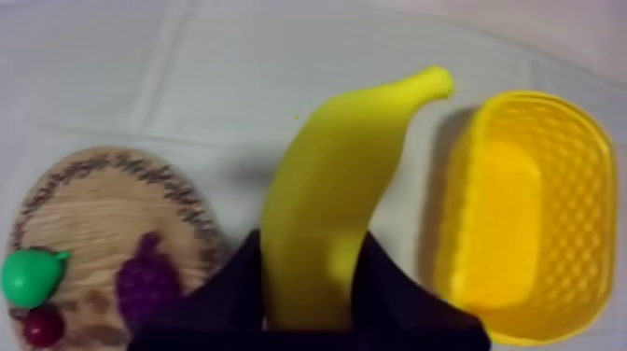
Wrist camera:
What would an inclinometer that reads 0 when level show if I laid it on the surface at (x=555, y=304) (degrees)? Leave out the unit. 81
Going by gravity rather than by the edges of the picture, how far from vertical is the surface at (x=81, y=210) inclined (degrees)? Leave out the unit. 85
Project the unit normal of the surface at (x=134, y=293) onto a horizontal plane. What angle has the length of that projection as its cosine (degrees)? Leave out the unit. 84
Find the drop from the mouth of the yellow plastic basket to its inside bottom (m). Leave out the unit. 0.104
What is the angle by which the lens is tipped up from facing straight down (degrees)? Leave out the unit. 12
